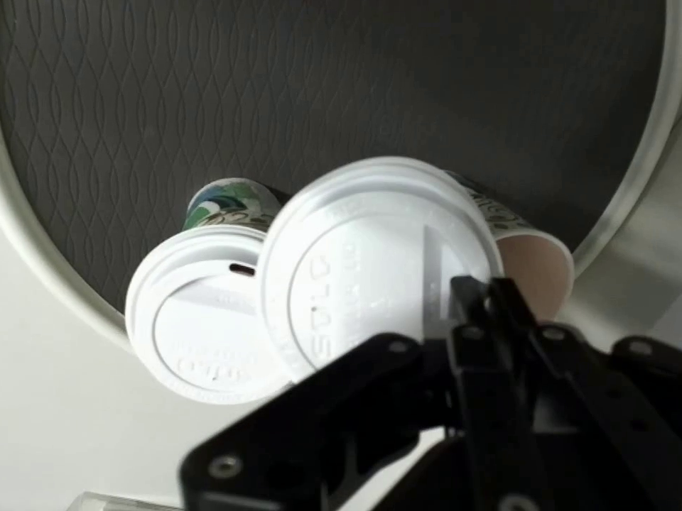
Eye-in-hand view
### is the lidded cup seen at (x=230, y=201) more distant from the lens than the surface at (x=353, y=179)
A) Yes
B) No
A) Yes

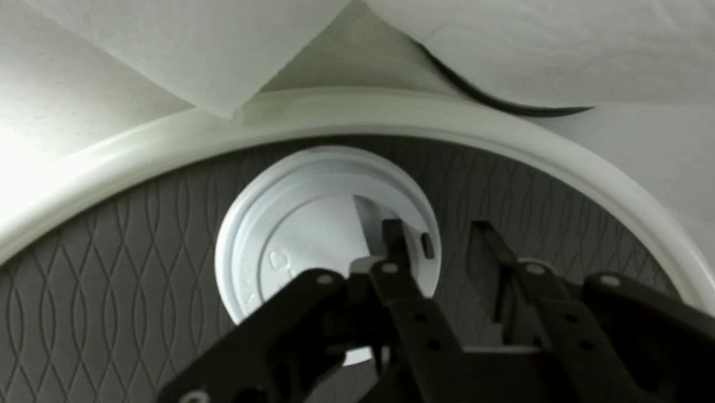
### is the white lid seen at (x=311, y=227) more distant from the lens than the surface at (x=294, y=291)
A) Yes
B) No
A) Yes

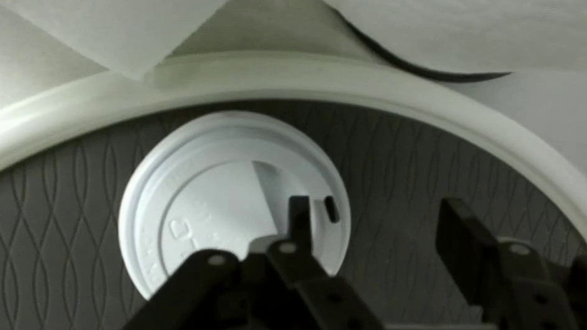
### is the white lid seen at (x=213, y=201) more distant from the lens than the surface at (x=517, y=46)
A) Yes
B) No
A) Yes

